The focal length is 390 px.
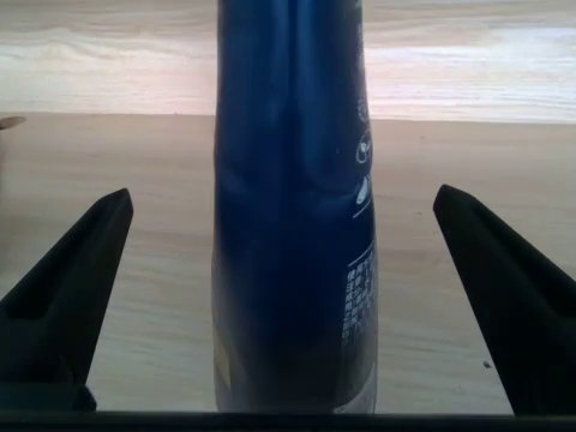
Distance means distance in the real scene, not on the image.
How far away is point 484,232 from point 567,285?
2.2 centimetres

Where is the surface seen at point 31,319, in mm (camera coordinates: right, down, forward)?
(-50, 20, 72)

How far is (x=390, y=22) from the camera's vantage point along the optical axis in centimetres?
35.9

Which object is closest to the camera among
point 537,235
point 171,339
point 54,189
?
point 171,339

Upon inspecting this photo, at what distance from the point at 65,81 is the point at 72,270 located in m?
0.478

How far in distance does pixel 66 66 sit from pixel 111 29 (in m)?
0.086

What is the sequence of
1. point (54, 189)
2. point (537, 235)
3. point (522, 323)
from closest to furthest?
point (522, 323)
point (537, 235)
point (54, 189)

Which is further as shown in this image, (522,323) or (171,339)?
(171,339)

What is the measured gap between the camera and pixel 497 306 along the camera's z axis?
9.7 cm

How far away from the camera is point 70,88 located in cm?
47.0

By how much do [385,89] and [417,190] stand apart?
13.7cm

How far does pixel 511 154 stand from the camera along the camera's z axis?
0.349m

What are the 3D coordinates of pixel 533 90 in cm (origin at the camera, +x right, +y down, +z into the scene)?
(22.4, -11.5, 37.7)

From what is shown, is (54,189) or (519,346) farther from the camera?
(54,189)

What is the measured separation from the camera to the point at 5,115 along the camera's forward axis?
498mm

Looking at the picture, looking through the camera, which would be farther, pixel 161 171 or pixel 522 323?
pixel 161 171

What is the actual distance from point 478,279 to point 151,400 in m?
0.148

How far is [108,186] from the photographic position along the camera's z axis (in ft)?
1.100

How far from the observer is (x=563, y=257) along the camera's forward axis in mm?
249

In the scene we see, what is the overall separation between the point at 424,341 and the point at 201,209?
0.183m

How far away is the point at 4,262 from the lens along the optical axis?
0.842 feet

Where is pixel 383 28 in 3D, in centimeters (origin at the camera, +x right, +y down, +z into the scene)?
(8.6, -17.1, 36.3)

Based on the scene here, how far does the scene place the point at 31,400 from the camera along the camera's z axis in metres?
0.055
